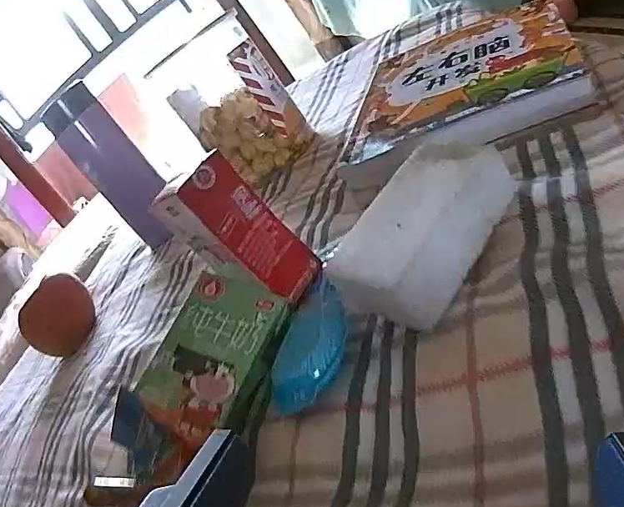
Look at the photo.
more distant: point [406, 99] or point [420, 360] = point [406, 99]
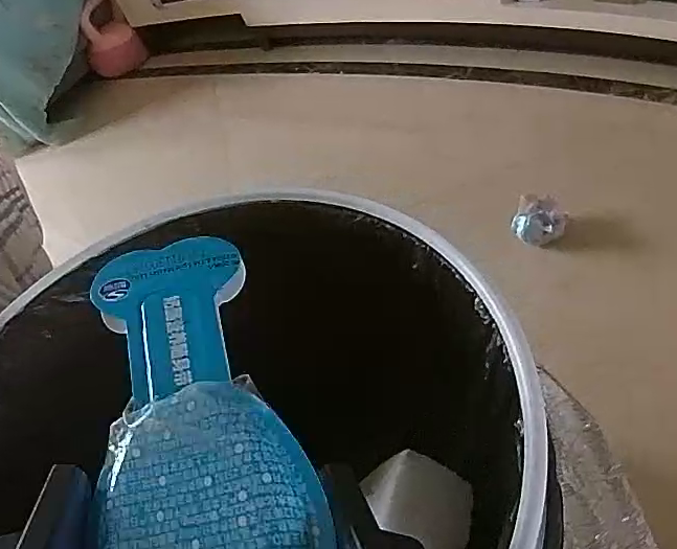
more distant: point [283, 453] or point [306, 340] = point [306, 340]
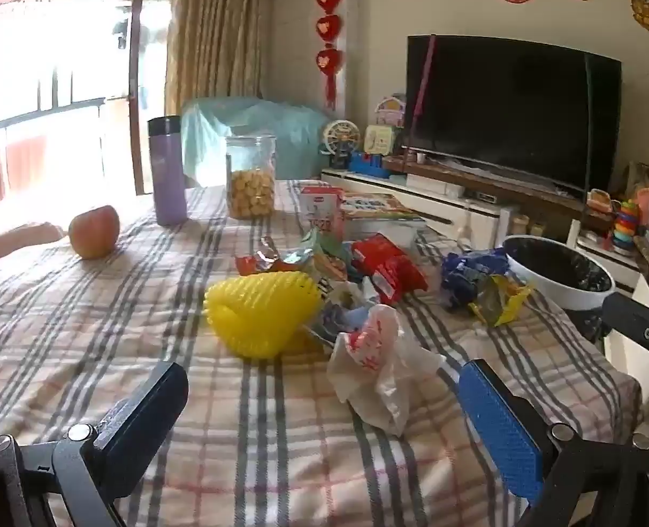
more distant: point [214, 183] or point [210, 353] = point [214, 183]
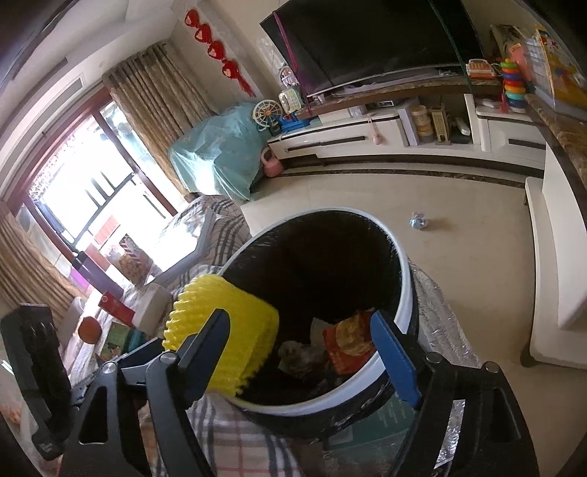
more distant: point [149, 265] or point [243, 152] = point [243, 152]
